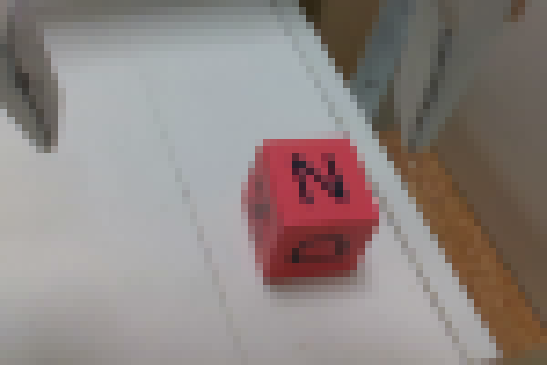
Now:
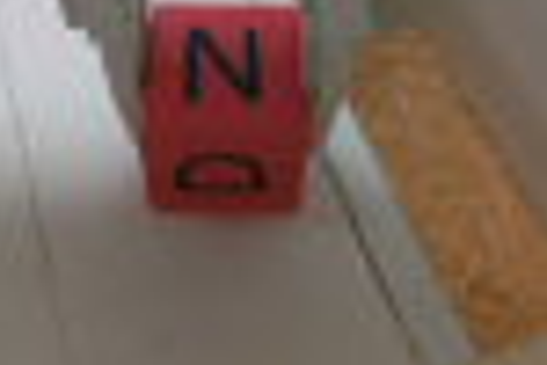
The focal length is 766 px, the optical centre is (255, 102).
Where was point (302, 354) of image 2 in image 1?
[388, 349]
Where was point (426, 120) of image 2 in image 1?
[427, 201]
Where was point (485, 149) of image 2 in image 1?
[473, 226]
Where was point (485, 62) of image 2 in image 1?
[474, 157]
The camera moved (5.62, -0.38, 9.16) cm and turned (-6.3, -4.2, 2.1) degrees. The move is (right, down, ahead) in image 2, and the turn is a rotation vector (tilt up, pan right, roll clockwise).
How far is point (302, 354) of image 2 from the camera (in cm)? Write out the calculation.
In image 1: (388, 349)
Lens distortion: small
With the camera's turn undone = (388, 349) rotated by (6.3, 4.2, -2.1) degrees = (449, 256)
Disparity in x = 449 − 302 = 147 px
Pixels from centre = 449 − 255 = 194 px
Depth = (focal length × move right − pixels from centre × move ahead) / disparity = (766 × 5.62 − 194 × 9.16) / 147 = (4304.92 − 1777.04) / 147 = 2527.88 / 147 = 17.2 cm
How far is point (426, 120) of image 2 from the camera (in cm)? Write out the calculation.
In image 1: (427, 201)
Lens distortion: small
With the camera's turn undone = (427, 201) rotated by (6.3, 4.2, -2.1) degrees = (488, 110)
Disparity in x = 488 − 426 = 62 px
Pixels from centre = 488 − 255 = 233 px
Depth = (focal length × move right − pixels from centre × move ahead) / disparity = (766 × 5.62 − 233 × 9.16) / 62 = (4304.92 − 2134.28) / 62 = 2170.64 / 62 = 35.0 cm
